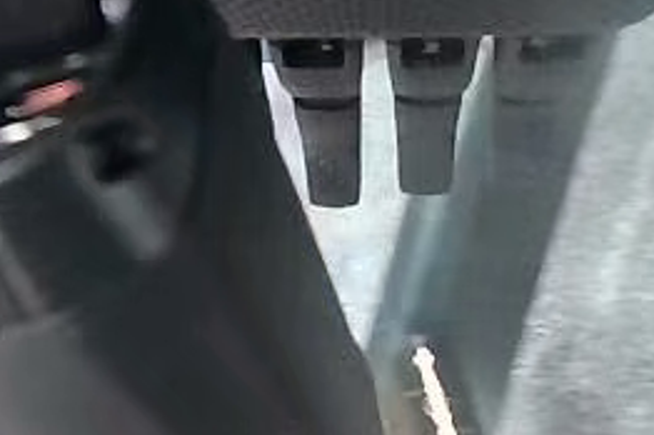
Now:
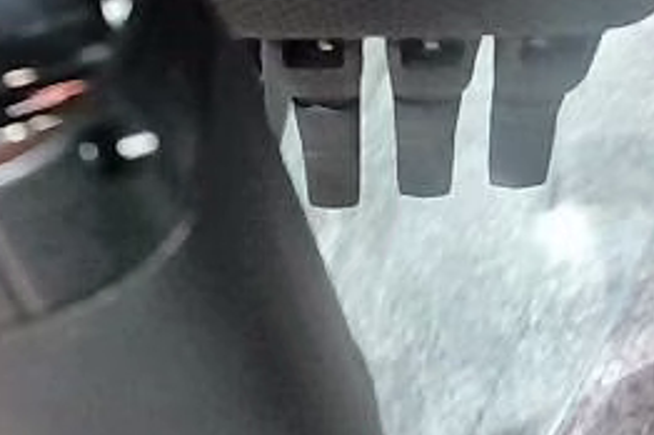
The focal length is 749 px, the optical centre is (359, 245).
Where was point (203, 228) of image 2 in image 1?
on the gripper
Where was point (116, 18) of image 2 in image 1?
moved
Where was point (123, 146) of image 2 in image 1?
moved
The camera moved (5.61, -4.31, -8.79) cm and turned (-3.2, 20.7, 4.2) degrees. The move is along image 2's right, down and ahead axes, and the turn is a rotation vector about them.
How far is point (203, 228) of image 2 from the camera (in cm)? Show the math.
Same point in image 1: it moves with the camera, so can't triangulate
Depth by eye ≈ 6.8 cm
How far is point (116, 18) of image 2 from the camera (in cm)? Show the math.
Same point in image 1: it moved, so can't triangulate
Depth by eye ≈ 6.2 cm
